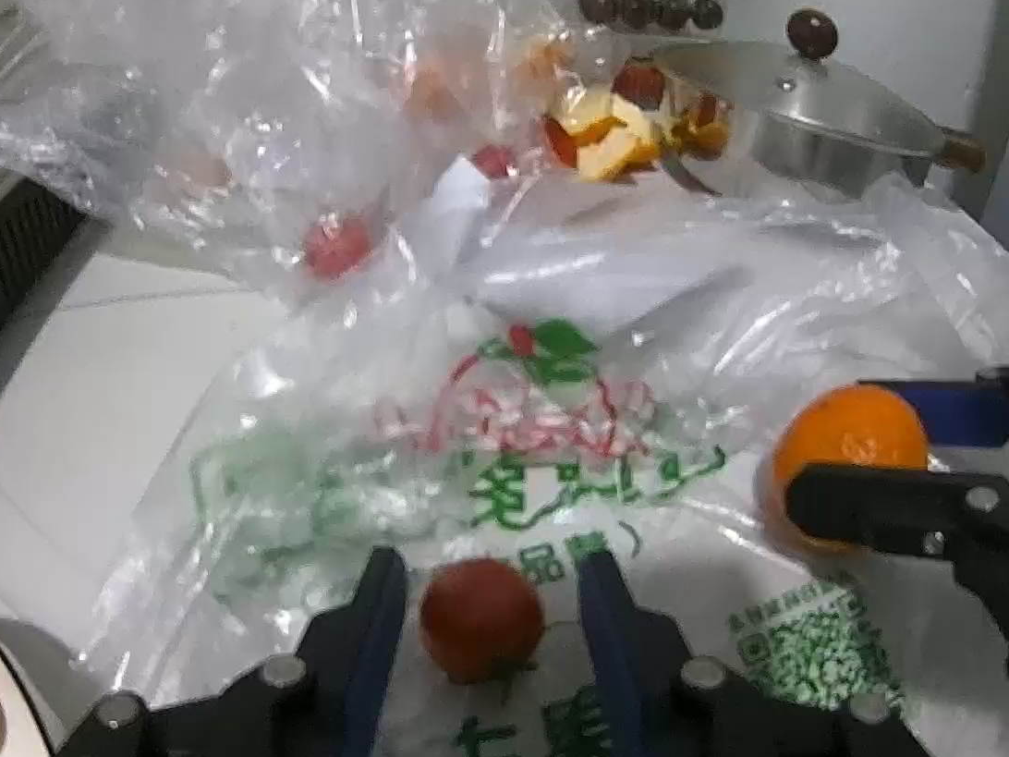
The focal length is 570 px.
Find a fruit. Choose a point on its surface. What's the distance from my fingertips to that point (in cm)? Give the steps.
Where the fingertips would meet: at (487, 572), depth: about 13.1 cm
Fruit: at (479, 610), depth: about 11.4 cm
Ahead = object depth - fingertip depth = 11.4 - 13.1 = -1.7 cm
Right of the fingertips: about -0.2 cm
Down from the fingertips: about 0.4 cm
Total distance = sqrt(ahead^2 + right^2 + down^2) = sqrt((-1.7)^2 + (-0.2)^2 + 0.4^2) = 1.8 cm
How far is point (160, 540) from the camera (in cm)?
13.2
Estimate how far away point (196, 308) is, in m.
0.23
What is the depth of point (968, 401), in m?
0.11
